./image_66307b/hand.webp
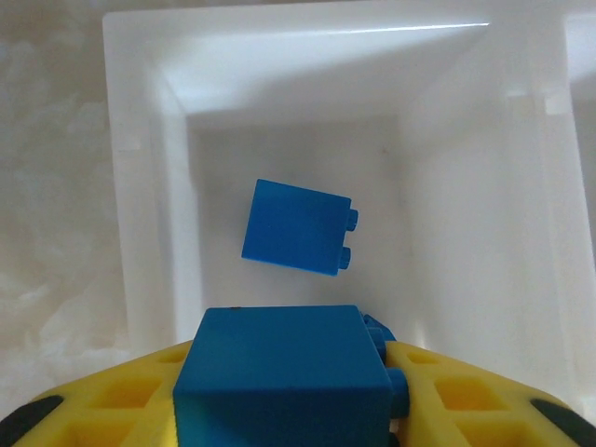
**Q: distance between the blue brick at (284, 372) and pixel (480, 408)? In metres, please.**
approximately 0.038 m

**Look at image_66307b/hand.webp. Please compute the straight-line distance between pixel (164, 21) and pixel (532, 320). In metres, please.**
approximately 0.132 m

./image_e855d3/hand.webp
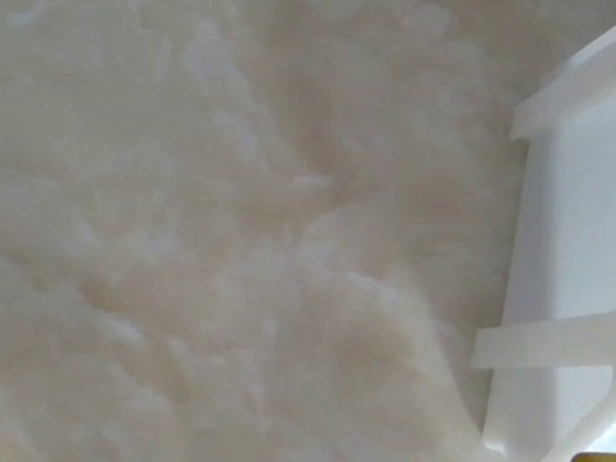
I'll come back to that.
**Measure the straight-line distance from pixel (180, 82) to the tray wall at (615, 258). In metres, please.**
approximately 0.151 m

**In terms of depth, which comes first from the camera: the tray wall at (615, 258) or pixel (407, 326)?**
the tray wall at (615, 258)

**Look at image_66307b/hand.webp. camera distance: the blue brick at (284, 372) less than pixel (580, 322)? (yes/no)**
yes

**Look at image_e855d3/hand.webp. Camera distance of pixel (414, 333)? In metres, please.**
approximately 0.239 m

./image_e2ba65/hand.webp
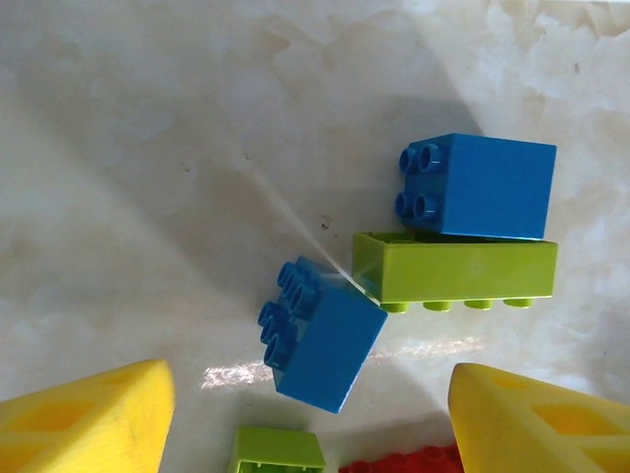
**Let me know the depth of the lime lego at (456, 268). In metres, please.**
approximately 0.125 m

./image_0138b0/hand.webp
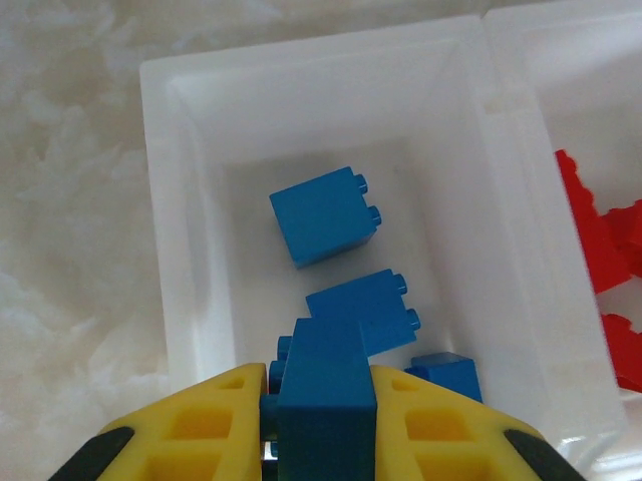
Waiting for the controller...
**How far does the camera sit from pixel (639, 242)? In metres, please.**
approximately 0.170 m

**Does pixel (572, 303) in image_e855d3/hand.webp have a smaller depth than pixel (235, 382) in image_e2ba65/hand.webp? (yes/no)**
no

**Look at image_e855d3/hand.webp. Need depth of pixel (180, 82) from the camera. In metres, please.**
approximately 0.234 m

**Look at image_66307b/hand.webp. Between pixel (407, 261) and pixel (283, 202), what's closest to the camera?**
pixel (283, 202)

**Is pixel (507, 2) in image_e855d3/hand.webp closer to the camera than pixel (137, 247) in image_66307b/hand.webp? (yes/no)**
no

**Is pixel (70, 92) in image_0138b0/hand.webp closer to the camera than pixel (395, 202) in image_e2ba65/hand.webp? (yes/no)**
no

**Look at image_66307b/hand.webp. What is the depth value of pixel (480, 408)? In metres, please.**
approximately 0.070 m

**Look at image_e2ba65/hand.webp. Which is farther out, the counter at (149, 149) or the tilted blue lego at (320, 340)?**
the counter

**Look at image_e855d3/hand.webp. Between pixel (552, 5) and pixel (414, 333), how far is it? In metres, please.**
approximately 0.154 m

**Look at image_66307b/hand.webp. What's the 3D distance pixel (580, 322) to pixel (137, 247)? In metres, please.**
approximately 0.125 m

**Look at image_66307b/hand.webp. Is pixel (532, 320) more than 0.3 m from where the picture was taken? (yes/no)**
no

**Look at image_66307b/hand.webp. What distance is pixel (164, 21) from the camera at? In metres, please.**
approximately 0.099 m

